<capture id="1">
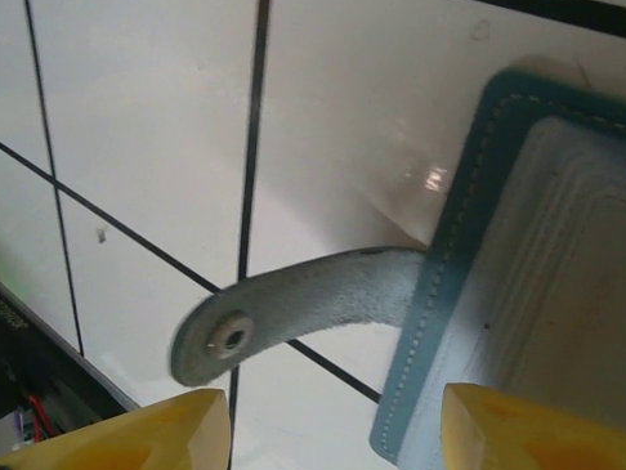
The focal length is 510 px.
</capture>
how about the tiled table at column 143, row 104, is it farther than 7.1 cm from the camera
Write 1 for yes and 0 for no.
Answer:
1
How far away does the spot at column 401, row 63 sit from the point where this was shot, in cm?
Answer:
9.5
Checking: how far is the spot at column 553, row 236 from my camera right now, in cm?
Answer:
8.3
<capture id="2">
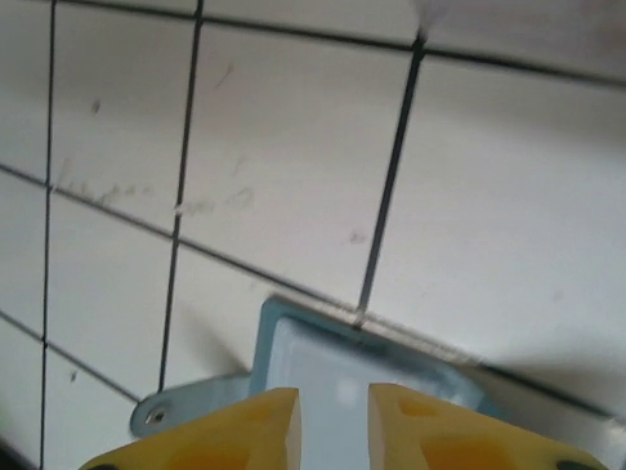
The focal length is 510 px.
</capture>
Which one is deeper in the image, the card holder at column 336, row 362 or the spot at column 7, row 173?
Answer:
spot at column 7, row 173
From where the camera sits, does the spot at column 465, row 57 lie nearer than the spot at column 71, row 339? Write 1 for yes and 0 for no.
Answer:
1
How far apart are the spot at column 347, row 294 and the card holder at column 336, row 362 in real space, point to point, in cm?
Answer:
2.7
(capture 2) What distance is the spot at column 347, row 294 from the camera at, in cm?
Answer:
20.1
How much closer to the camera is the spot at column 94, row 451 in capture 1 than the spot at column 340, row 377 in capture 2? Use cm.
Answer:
12.9
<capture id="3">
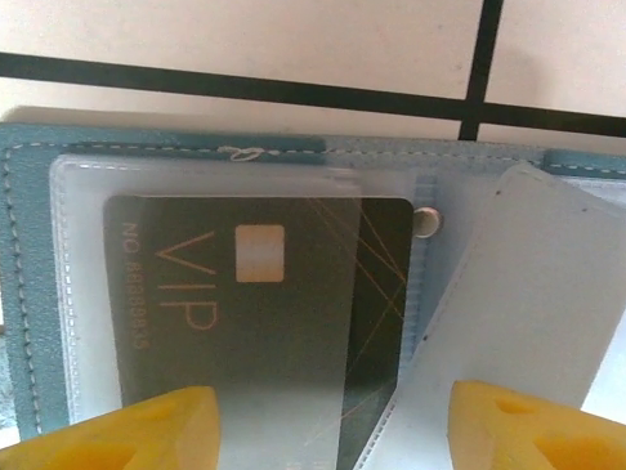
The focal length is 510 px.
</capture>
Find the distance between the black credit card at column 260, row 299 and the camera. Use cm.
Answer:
8.7
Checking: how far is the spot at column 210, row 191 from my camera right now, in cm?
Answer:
8.3
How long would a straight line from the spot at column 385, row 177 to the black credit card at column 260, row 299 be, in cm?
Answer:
3.2
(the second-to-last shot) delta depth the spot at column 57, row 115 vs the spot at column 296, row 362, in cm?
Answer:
6.1
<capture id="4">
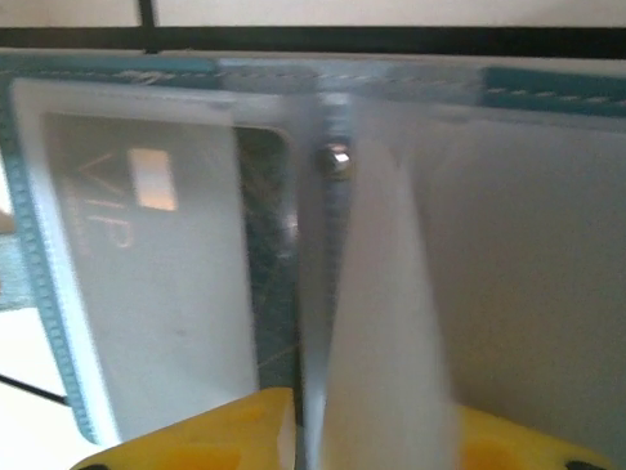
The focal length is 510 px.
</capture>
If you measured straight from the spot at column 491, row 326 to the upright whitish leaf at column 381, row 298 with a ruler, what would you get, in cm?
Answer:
1.8
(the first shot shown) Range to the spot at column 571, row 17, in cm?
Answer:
7.5
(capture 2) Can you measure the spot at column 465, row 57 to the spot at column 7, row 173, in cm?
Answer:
27.7
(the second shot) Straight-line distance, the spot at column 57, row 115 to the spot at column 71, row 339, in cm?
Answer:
13.0
